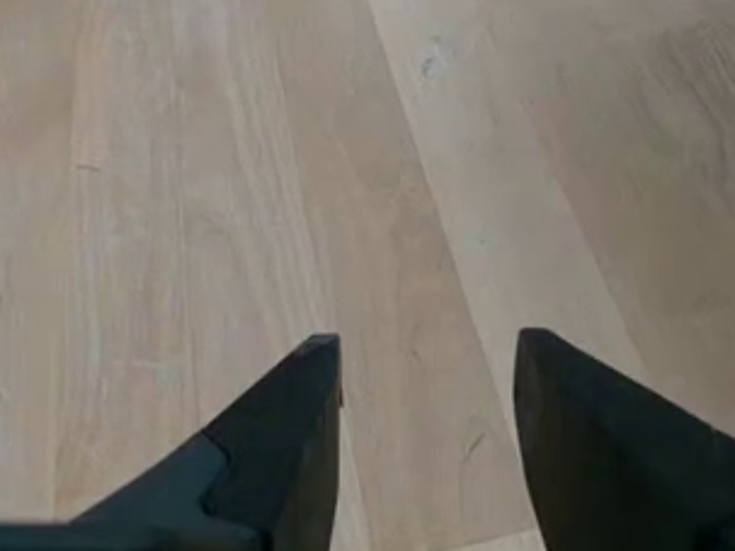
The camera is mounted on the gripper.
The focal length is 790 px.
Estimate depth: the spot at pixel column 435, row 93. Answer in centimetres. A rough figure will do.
32 centimetres
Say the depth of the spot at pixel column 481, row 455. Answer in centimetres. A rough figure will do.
24 centimetres
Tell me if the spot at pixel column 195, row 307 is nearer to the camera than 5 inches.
no
